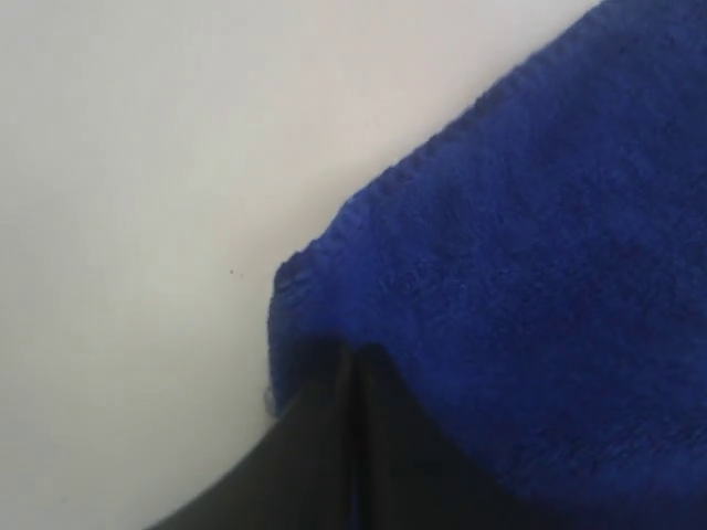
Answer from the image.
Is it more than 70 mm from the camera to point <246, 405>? Yes.
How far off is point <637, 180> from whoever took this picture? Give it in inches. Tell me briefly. The z-distance from the camera to point <637, 180> is 5.2 in.
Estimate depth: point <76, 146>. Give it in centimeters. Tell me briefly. In this image, the depth of point <76, 146> is roughly 15.8 cm.
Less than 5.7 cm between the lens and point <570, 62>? No.
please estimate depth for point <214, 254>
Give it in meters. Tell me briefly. Point <214, 254> lies at roughly 0.142 m from the camera.
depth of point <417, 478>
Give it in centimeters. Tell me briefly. Point <417, 478> sits 6.9 cm from the camera.
